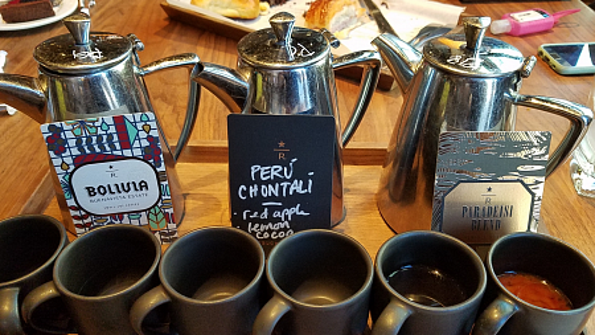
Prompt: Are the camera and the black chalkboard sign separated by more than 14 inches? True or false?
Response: true

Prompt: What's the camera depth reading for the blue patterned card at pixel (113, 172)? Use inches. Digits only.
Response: 24.6

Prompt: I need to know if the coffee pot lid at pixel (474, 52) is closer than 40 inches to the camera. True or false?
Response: true

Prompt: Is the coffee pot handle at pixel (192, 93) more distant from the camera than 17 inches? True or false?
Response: true

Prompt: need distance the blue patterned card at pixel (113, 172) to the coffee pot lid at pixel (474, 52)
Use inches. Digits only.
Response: 13.3

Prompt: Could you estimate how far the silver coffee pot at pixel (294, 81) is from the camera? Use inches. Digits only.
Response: 23.3

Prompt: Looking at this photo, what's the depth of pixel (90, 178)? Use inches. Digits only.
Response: 24.5

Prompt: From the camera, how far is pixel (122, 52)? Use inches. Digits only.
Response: 23.5

